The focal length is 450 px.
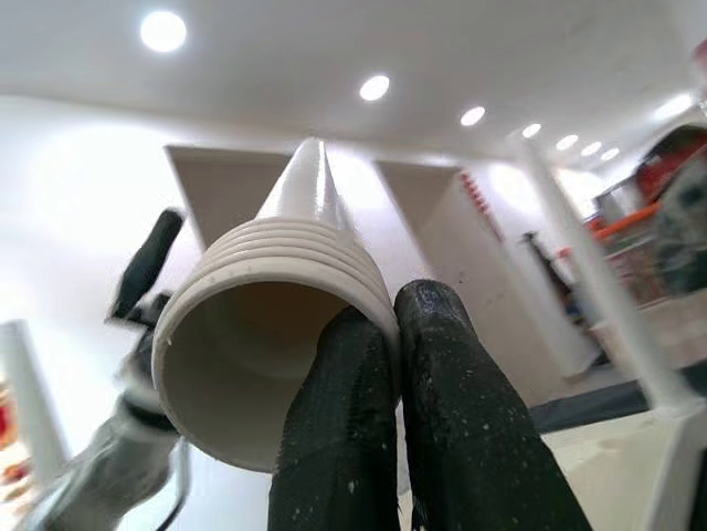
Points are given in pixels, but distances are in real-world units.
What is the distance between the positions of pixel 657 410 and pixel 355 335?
1.839 feet

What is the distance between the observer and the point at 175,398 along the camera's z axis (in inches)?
3.37

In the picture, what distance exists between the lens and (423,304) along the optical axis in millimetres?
82

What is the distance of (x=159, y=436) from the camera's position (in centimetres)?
31.9

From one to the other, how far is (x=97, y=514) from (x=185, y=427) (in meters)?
0.329

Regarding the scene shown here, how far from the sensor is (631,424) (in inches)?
20.52

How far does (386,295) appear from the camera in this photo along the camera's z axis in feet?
0.287

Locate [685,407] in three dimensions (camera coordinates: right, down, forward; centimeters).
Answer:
(35.6, 15.7, 48.1)

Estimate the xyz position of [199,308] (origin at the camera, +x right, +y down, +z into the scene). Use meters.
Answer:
(-0.033, 0.010, 0.096)

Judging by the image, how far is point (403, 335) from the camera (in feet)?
0.260

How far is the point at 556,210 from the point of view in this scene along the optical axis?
544 mm

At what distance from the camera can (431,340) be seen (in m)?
0.070

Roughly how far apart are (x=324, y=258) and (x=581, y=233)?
530 mm

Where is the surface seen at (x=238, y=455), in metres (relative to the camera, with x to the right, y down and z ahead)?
(-0.023, 0.039, 0.090)

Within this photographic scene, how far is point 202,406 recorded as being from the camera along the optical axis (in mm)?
91

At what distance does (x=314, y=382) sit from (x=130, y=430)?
0.308m
